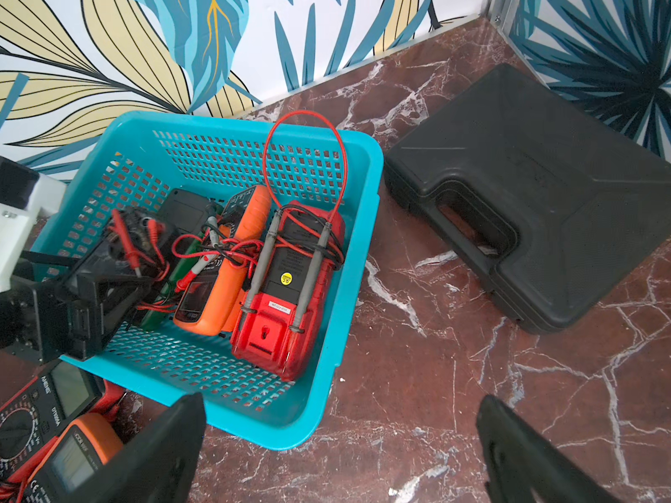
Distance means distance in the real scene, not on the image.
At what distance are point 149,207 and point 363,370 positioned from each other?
357 millimetres

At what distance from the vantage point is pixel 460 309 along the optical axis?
0.310 metres

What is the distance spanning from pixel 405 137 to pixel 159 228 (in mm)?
297

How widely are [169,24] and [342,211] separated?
32.6 centimetres

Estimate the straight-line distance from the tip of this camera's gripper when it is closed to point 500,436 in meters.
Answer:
0.049

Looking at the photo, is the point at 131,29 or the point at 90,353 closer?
the point at 90,353

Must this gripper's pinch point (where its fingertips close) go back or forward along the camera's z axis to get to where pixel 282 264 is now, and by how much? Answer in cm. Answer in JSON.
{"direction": "forward", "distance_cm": 20.8}

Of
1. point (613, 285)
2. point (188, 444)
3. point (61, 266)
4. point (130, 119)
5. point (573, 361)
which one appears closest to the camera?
point (188, 444)

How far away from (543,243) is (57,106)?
0.643m

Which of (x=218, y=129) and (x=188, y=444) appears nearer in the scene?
(x=188, y=444)

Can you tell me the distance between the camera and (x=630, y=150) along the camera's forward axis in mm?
268

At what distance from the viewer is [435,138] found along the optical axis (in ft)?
1.019

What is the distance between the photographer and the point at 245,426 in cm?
21.0

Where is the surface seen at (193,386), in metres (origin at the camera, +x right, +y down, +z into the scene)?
(-0.119, 0.105, 0.239)

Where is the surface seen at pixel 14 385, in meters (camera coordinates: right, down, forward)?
(-0.429, 0.168, 0.379)

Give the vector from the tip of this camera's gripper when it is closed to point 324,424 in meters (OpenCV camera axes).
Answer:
(-0.012, 0.119, 0.201)

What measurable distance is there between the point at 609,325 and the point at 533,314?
10.6cm

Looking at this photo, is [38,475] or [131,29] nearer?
[38,475]

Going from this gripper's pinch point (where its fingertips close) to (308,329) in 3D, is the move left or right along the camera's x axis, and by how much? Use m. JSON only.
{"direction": "left", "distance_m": 0.027}

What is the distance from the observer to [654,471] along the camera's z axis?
9.46 inches

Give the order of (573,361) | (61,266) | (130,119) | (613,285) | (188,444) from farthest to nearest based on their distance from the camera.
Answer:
(130,119)
(61,266)
(573,361)
(613,285)
(188,444)

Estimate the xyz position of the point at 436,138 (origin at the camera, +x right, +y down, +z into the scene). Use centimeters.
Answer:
(11.1, -11.6, 31.0)

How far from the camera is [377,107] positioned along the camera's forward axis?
1.392 feet

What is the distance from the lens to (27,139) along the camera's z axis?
1.420ft

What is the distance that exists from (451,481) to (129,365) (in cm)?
30.6

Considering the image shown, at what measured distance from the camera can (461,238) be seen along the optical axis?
29.2 centimetres

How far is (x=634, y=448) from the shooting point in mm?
247
